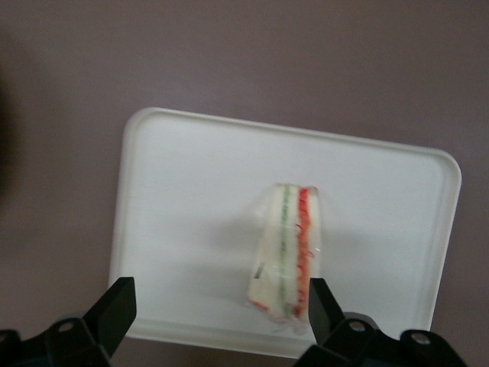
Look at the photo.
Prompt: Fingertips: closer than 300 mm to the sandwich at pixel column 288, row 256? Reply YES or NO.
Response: YES

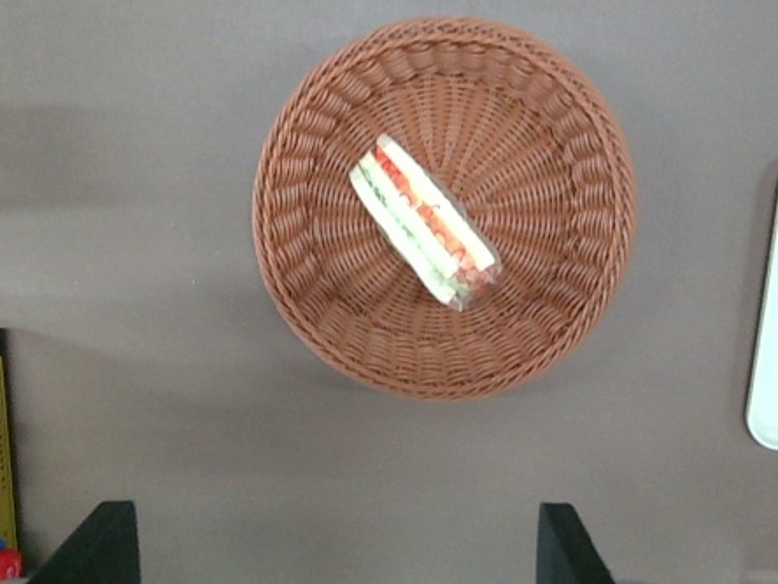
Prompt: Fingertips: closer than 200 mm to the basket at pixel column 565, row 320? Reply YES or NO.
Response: NO

